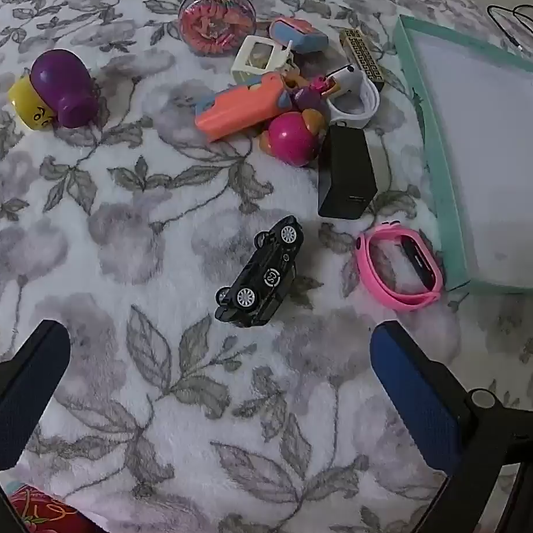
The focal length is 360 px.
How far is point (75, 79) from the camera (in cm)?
25.6
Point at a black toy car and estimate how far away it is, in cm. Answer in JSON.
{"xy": [247, 303], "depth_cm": 18.6}
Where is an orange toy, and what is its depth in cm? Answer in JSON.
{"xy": [247, 104], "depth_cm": 24.3}
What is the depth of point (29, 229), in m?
0.241
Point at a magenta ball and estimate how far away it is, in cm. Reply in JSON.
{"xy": [292, 143], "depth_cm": 23.3}
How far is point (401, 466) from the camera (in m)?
0.165
